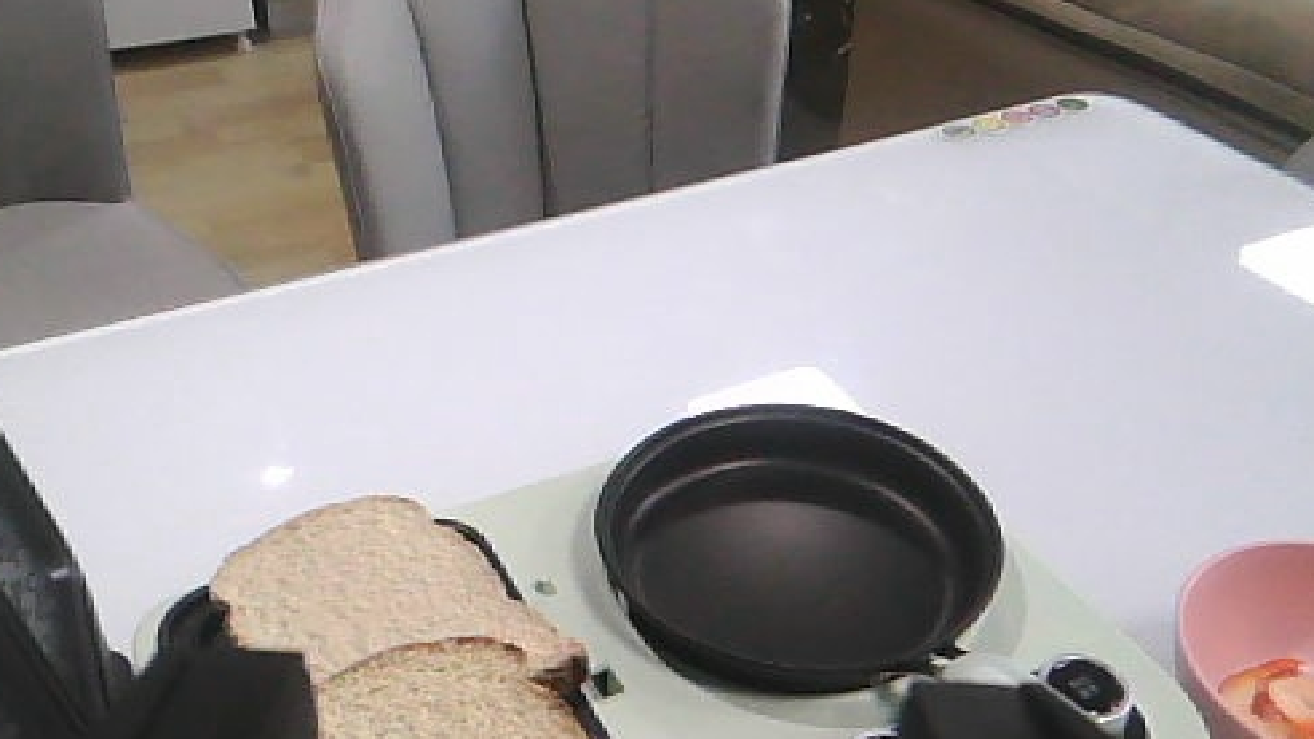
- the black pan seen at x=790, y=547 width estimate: 16.2 cm
